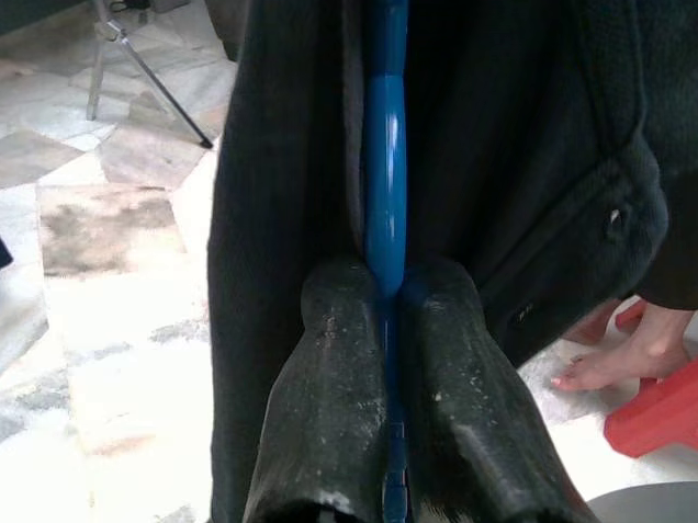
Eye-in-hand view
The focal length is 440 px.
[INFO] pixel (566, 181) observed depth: 3.8 inches
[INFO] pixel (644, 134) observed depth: 3.5 inches
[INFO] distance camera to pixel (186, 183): 44.8 inches
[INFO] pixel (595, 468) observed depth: 31.0 inches
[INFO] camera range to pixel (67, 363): 32.5 inches
